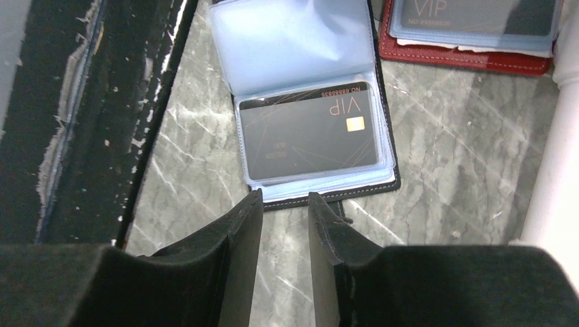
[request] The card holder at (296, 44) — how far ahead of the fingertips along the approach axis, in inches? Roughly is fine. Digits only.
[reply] 4
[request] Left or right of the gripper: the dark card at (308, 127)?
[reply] right
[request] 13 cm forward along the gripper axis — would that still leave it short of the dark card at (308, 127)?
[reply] no
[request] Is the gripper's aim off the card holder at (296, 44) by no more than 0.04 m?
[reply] yes
